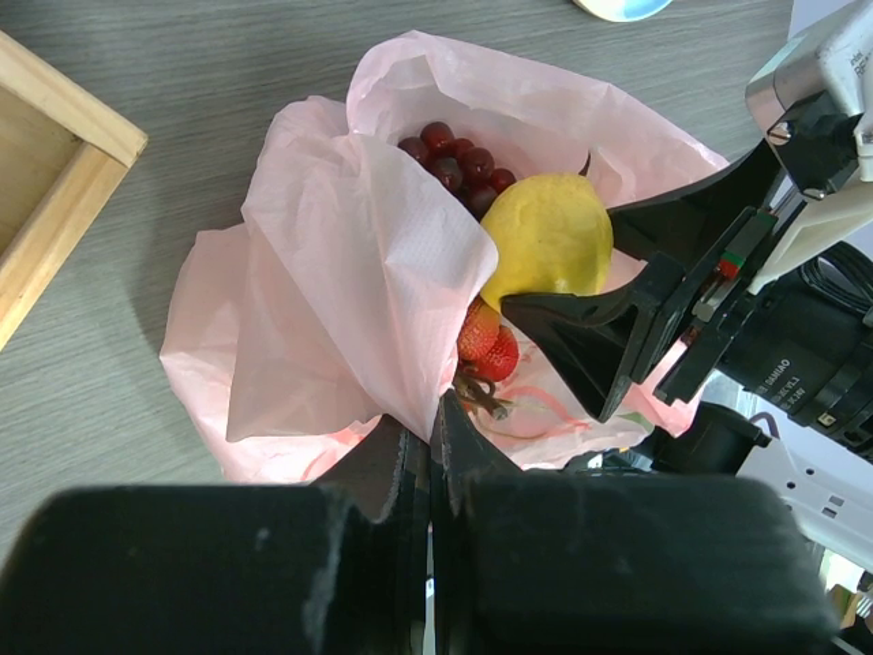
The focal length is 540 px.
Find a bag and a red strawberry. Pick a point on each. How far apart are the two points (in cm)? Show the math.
Bag: at (283, 395), depth ≈ 16.6 cm
Red strawberry: at (495, 367), depth ≈ 32.4 cm
Difference across the image ≈ 8.3 cm
Depth difference = 32.4 - 16.6 = 15.8 cm
Total distance = √(difference across the image² + depth difference²) = √(8.3² + 15.8²) = 17.8 cm
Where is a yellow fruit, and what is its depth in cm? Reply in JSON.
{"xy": [550, 228], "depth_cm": 25.7}
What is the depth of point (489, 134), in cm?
30.0
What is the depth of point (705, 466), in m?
0.458
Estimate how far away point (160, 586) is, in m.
0.030
